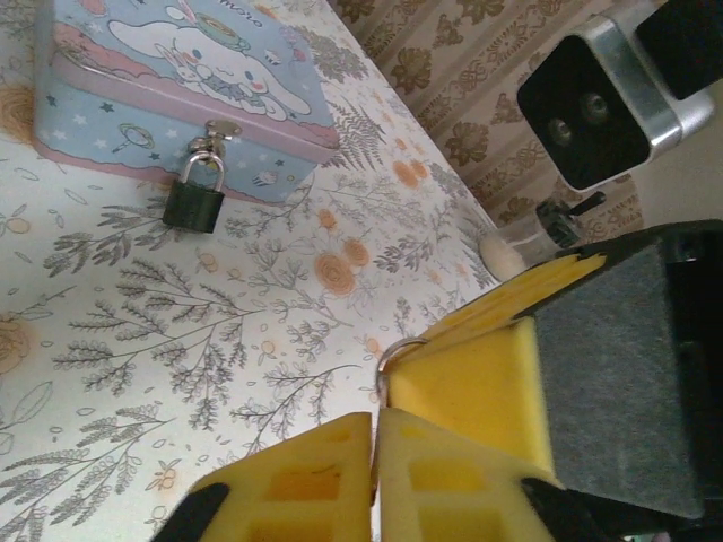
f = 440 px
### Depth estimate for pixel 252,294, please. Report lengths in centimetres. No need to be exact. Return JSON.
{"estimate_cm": 30}

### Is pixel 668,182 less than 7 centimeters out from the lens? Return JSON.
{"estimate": false}

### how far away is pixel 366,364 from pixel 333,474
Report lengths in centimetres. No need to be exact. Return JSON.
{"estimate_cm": 27}

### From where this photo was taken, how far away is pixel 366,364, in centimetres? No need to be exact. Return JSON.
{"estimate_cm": 33}

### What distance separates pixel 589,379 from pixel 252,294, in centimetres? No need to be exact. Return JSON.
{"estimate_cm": 24}

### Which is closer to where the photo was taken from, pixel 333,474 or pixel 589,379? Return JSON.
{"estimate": "pixel 333,474"}

